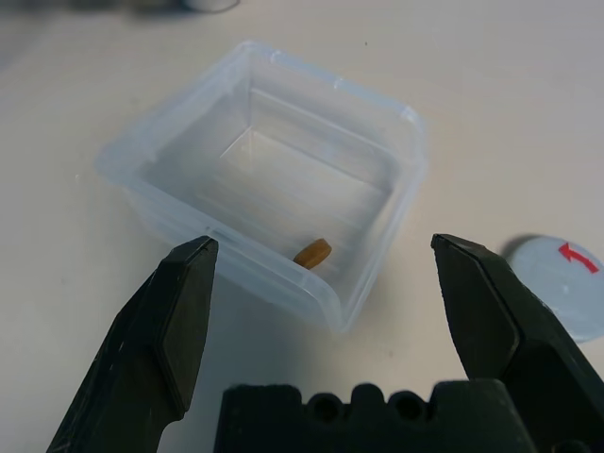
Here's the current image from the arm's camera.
Depth estimate for the brownish pill seen at (313, 253), please. Report lengths in centimetres. No need to be exact.
Approx. 18cm.
distance camera the round grey cap seen at (558, 293)
Report lengths in centimetres. No need to be exact.
Approx. 18cm.
distance camera the spot at (45, 257)
Report lengths in centimetres. No need to be exact.
Approx. 19cm.
How do the spot at (406, 50) and the spot at (36, 264) compare, which is closer to the camera?
The spot at (36, 264).
What's the range from the camera to the spot at (35, 176) (centimetres)? No need to be exact.
Approx. 21cm.
I'm checking: the spot at (292, 229) further than 9cm from the camera?
Yes.
What distance separates the spot at (95, 248) from the camera (centimetres)? No need to be exact.
Approx. 19cm.
